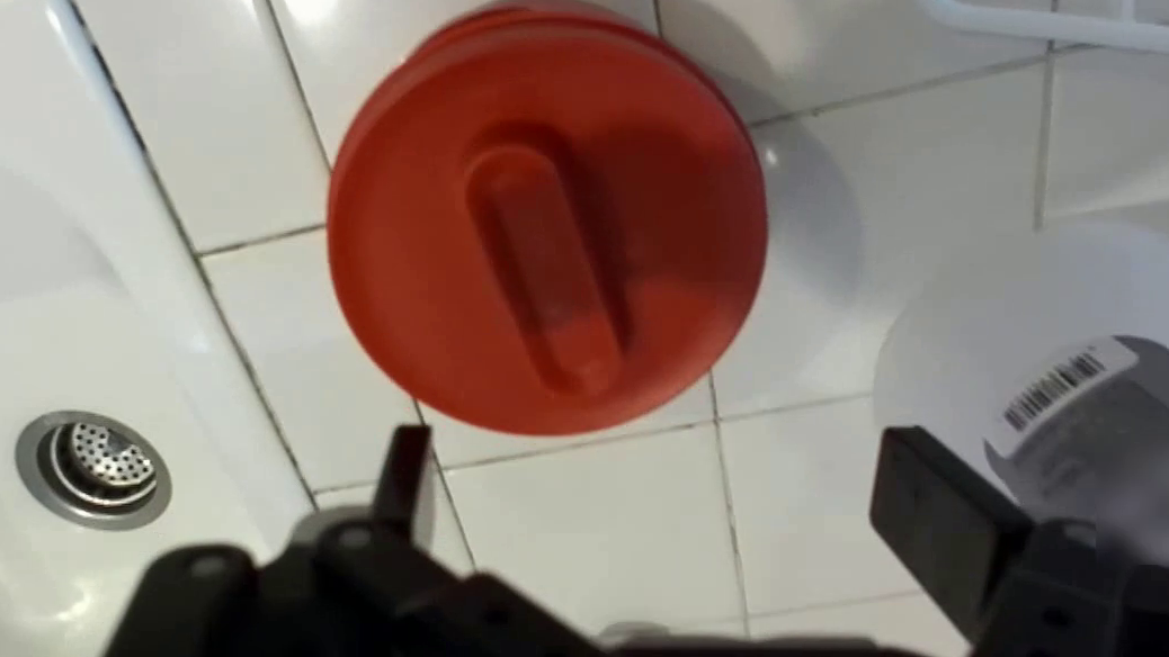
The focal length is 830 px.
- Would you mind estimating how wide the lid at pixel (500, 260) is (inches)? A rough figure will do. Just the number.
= 5
